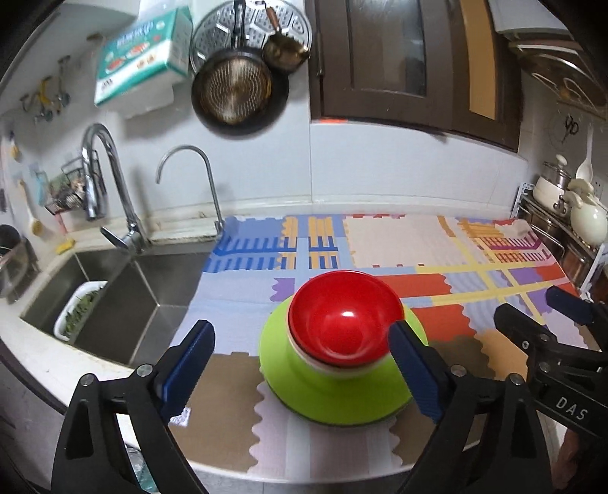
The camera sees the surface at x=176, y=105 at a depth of 17 in.
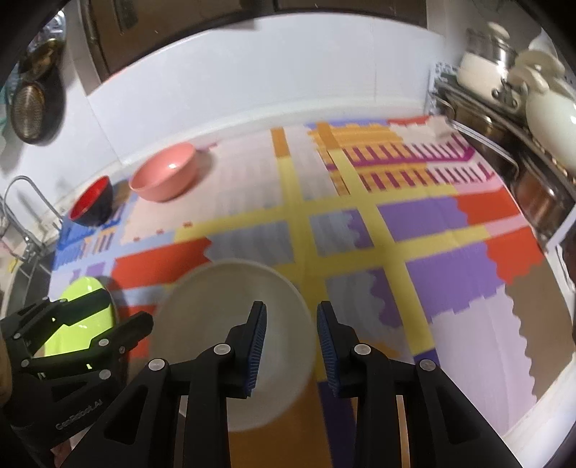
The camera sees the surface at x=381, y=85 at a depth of 13 in.
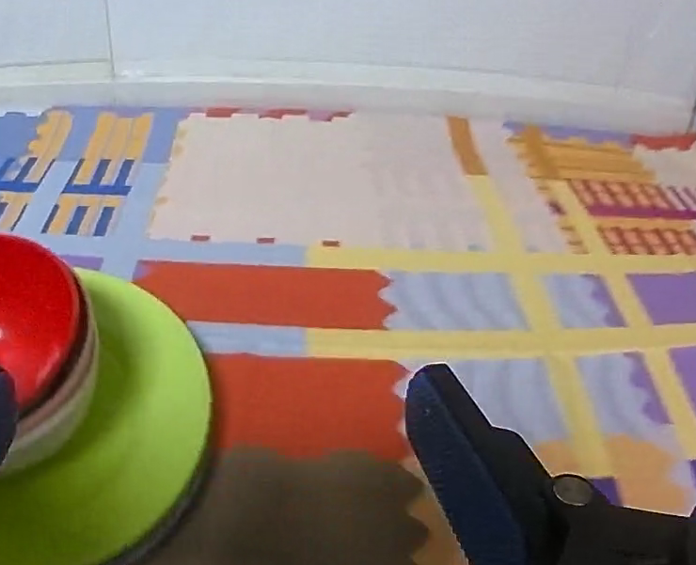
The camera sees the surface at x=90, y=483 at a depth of 10 in.
